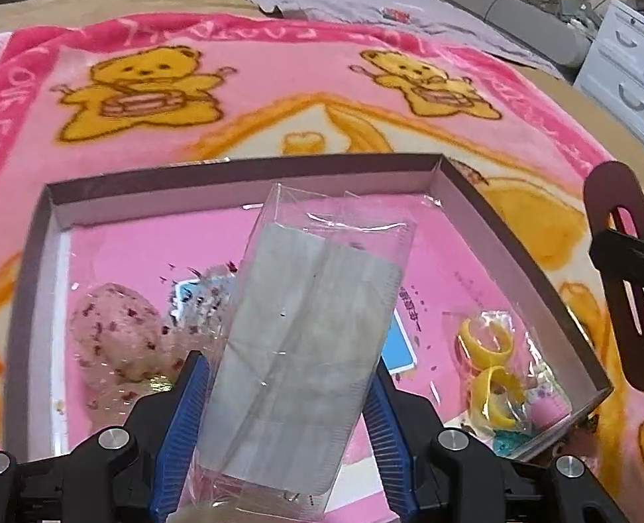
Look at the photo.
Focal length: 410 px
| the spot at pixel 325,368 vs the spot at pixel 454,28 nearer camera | The spot at pixel 325,368 |
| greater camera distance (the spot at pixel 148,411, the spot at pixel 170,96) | The spot at pixel 170,96 |
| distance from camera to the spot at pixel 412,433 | 3.3 inches |
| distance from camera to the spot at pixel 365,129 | 15.7 inches |
